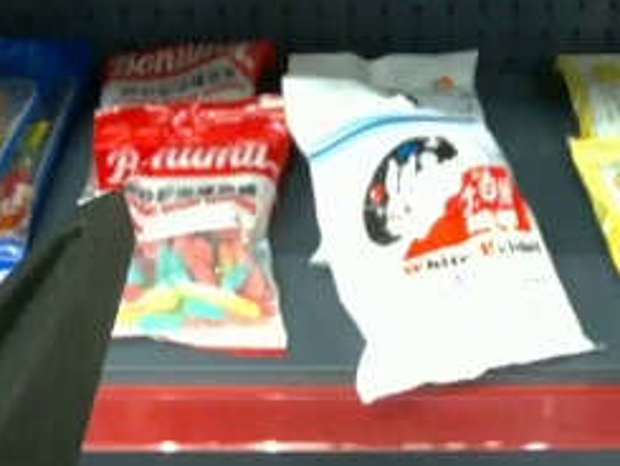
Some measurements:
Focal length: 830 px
From the look of it, the point at (590, 462) is 30.6 in from the camera.
From the look of it, the point at (211, 224) is 19.1 in from the camera.
From the look of it, the point at (565, 160) is 21.3 in from the camera.
From the look of it, the point at (145, 8) is 24.0 in from the camera.
